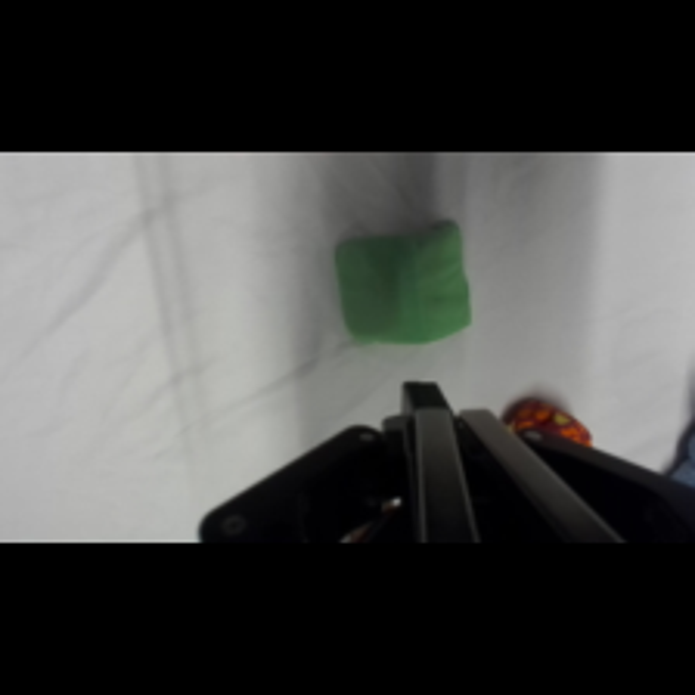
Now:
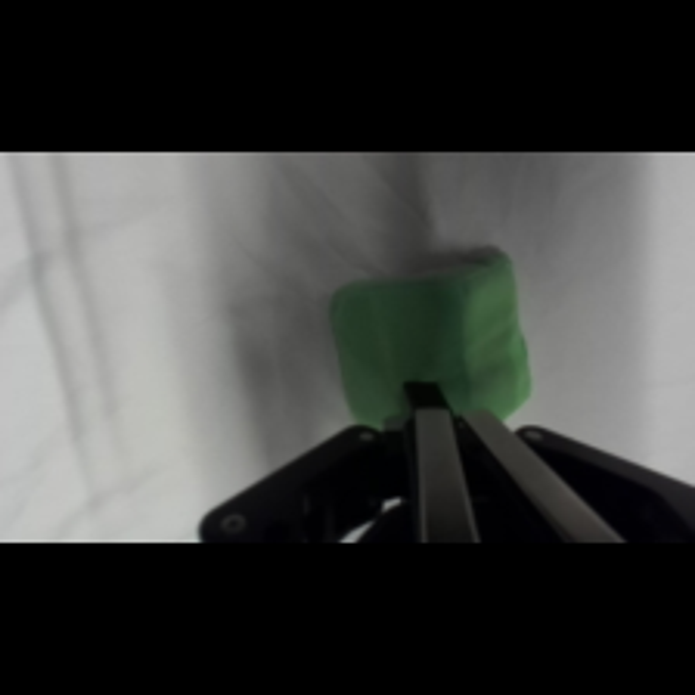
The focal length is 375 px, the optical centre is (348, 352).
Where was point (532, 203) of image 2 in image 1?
[480, 186]
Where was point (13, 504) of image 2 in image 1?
[127, 375]
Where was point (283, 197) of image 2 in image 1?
[307, 176]
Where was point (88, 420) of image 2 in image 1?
[174, 323]
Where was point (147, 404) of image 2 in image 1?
[212, 315]
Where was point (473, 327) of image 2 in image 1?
[422, 269]
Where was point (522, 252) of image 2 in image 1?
[472, 222]
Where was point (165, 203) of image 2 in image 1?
[229, 178]
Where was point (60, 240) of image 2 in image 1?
[161, 201]
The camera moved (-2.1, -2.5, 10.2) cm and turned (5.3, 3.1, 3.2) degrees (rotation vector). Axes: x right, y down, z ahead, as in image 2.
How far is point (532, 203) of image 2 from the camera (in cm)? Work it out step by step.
In image 1: (480, 186)
Lens distortion: small
Without the rotation = (480, 186) rotated by (-5.3, -3.1, -3.2) degrees = (445, 222)
Shift in x = 445 - 532 = -87 px
Pixels from centre = 445 - 348 = 97 px
Depth = (focal length * move right - pixels from centre * move ahead) / shift = (375 * (-2.1) - 97 * 10.2) / (-87) = (-787.5 - 989.4) / (-87) = -1776.9 / (-87) = 20.4 cm
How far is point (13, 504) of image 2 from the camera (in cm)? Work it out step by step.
In image 1: (127, 375)
Lens distortion: small
Without the rotation = (127, 375) rotated by (-5.3, -3.1, -3.2) degrees = (99, 425)
Shift in x = 99 - 13 = 86 px
Pixels from centre = 99 - 348 = -249 px
Depth = (focal length * move right - pixels from centre * move ahead) / shift = (375 * (-2.1) - (-249) * 10.2) / 86 = (-787.5 - (-2539.8)) / 86 = 1752.3 / 86 = 20.4 cm
